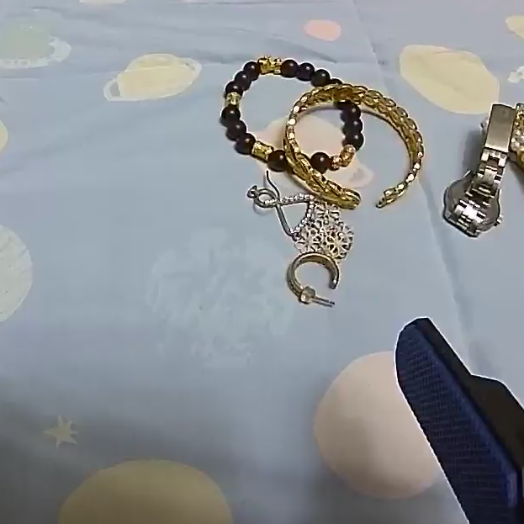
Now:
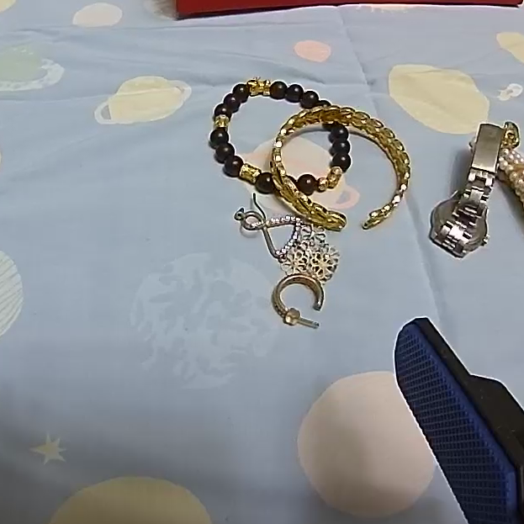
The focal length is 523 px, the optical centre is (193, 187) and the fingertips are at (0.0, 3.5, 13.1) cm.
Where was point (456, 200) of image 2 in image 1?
[469, 180]
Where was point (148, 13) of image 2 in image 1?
out of view
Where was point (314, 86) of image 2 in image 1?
[325, 64]
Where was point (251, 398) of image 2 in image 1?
[267, 378]
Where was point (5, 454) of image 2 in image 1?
[16, 437]
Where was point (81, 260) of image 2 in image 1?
[92, 237]
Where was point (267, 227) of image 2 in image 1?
[281, 205]
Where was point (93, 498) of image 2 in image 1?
[108, 482]
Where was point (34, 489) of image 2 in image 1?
[46, 473]
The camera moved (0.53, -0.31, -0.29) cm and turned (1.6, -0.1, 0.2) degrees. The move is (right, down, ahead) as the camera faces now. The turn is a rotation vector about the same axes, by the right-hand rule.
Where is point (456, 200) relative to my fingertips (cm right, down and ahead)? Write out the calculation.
In image 1: (469, 180)
Lens distortion: too large to triangulate
Depth by eye ≈ 19.4 cm
Right of the camera ≈ 10.7 cm
Down from the camera ≈ 0.6 cm
From the fingertips = (right, down, depth) - fingertips = (10.7, 0.6, 19.4) - (0.0, 3.5, 13.1) = (10.7, -2.9, 6.3) cm
Would closing now pinch that exact spot? no
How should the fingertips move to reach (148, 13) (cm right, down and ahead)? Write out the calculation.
In image 1: out of view, so can't triangulate
Depth by eye ≈ 29.1 cm
Right of the camera ≈ -2.6 cm
Down from the camera ≈ -10.1 cm
From the fingertips = (right, down, depth) - fingertips = (-2.6, -10.1, 29.1) - (0.0, 3.5, 13.1) = (-2.6, -13.6, 16.0) cm
Would closing now pinch that exact spot? no
